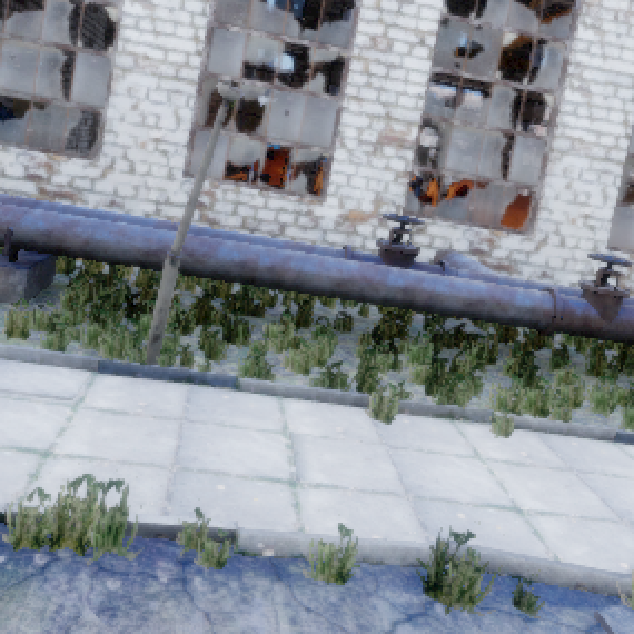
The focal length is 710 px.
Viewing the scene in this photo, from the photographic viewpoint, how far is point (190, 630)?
168 inches

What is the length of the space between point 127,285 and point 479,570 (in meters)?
7.58

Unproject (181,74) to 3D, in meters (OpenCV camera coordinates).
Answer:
(-2.65, -4.74, 13.29)

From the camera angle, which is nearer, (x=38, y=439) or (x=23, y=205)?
(x=38, y=439)

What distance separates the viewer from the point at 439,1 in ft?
44.1

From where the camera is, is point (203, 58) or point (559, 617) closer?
point (559, 617)

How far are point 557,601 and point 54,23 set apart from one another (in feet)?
71.9

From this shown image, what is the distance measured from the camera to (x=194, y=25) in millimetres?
13089

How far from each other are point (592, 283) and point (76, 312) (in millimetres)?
7518

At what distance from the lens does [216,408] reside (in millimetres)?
7484

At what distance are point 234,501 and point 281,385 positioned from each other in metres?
2.46

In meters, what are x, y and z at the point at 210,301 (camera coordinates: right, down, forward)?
(-1.63, -0.30, 10.90)

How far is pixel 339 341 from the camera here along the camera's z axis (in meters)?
10.9

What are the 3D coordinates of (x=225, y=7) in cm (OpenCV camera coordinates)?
(-405, -1372, 2982)

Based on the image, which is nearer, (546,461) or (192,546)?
(192,546)

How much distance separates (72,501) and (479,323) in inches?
392

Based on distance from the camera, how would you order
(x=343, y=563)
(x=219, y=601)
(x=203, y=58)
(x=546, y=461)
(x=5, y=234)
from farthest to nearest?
(x=203, y=58) > (x=5, y=234) > (x=546, y=461) > (x=343, y=563) > (x=219, y=601)

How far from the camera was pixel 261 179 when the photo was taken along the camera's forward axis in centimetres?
2514

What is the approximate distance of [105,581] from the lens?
14.9 feet

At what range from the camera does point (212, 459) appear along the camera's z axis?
635cm

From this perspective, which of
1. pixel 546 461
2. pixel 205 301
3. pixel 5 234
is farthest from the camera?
pixel 205 301

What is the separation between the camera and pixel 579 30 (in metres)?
13.9

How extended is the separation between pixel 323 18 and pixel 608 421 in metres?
25.3
